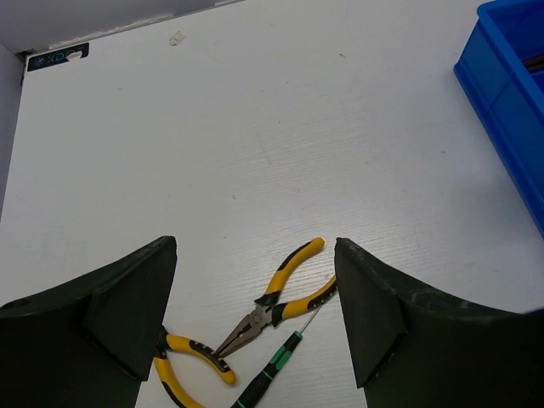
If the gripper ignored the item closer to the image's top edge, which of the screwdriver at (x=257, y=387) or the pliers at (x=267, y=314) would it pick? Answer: the screwdriver
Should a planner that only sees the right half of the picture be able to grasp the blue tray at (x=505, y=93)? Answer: yes
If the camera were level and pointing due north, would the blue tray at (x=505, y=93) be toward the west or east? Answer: east
